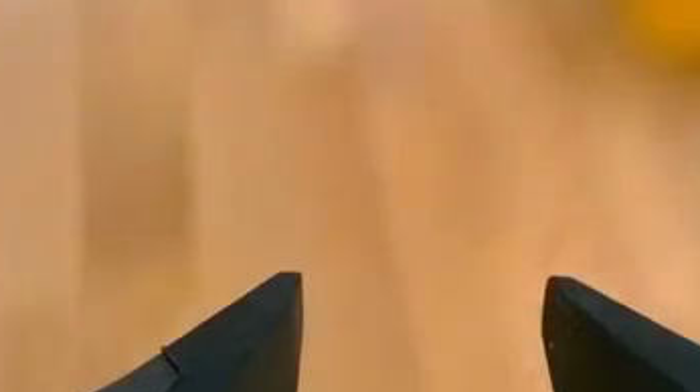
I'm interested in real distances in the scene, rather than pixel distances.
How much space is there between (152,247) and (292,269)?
65mm

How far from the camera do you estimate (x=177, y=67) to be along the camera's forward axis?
34.7 cm

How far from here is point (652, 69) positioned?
1.510ft

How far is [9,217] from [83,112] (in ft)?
0.206

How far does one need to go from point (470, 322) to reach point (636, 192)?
0.153 metres

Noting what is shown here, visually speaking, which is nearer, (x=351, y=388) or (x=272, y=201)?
(x=351, y=388)

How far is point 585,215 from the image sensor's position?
383 millimetres

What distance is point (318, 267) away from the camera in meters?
0.318

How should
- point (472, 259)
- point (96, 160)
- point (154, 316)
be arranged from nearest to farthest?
1. point (154, 316)
2. point (96, 160)
3. point (472, 259)

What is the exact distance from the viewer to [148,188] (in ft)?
1.022

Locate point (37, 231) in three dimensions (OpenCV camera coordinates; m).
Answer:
(-0.136, 0.015, 0.288)

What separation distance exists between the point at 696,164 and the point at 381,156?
0.227m

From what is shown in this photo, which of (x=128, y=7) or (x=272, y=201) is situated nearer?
(x=272, y=201)

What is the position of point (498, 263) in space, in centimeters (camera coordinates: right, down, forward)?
(8.0, 3.6, 34.9)

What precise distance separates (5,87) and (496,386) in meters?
0.276

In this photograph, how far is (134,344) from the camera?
0.278 m

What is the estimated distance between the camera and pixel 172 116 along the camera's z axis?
13.10 inches

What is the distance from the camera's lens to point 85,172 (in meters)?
0.306

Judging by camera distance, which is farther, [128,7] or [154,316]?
[128,7]

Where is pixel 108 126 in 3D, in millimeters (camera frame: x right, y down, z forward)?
(-117, -34, 320)

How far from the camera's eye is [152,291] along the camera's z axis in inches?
11.43

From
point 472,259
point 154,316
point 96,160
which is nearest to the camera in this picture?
point 154,316

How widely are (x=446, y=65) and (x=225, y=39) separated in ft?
0.440
